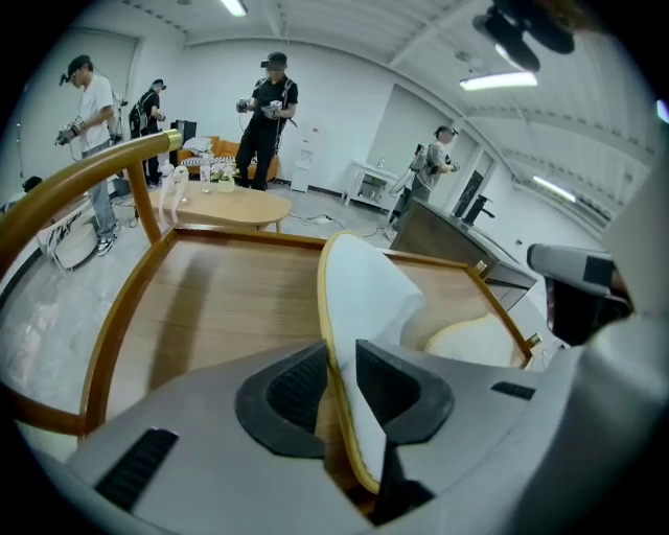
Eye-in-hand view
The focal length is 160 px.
Which has the lower depth value, the spot at (230,196) or the spot at (320,158)?
Answer:
spot at (230,196)
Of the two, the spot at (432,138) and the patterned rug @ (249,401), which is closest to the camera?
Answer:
Not in frame.
So how far away from us is the spot at (237,348) in this picture? Measure in feet. Just the number.
Answer:
0.4
Does this frame include the wooden worktop? Return a boolean.
Answer:
True
